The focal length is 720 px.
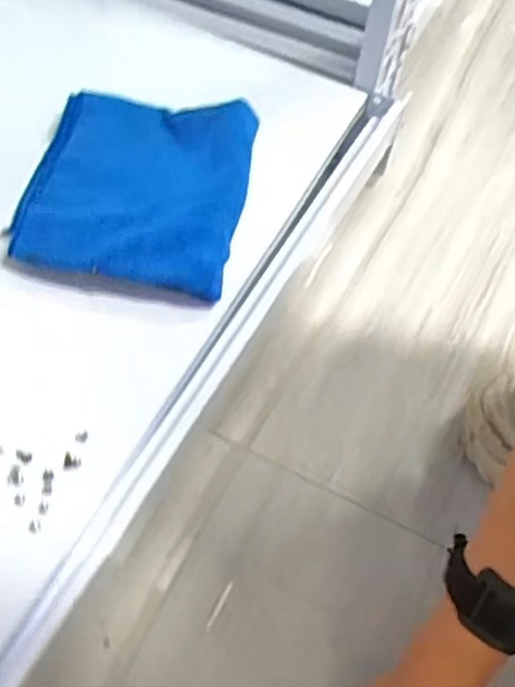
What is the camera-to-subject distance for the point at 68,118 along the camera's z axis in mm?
623

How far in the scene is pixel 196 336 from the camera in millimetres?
580

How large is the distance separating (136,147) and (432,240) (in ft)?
1.137

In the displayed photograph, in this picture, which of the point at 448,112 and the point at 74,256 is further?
the point at 448,112

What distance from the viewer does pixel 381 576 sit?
1.937ft

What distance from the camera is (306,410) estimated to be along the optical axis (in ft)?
2.202

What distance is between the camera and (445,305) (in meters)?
0.742

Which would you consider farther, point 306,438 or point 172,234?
point 306,438

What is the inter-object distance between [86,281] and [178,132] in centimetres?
16.5

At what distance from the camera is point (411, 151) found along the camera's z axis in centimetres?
86.0

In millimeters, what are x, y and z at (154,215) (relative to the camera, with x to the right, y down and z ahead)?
(-83, -102, 576)

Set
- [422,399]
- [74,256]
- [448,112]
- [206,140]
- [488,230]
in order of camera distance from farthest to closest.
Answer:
[448,112] → [488,230] → [422,399] → [206,140] → [74,256]

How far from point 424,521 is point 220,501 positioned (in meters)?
0.175

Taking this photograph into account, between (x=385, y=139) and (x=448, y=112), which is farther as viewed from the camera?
(x=448, y=112)

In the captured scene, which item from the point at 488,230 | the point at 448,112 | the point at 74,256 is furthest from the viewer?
the point at 448,112

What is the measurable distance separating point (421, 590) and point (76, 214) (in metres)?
0.413

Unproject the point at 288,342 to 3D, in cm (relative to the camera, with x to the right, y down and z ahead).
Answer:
(3.0, 0.0, 70.2)

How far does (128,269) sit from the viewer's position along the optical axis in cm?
55.1

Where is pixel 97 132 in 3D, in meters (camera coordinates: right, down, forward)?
(-0.136, -0.179, 0.614)

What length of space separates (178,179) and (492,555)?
385 mm

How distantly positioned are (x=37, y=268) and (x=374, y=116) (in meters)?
0.388

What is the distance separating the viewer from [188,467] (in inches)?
24.60

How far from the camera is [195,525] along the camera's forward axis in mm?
594
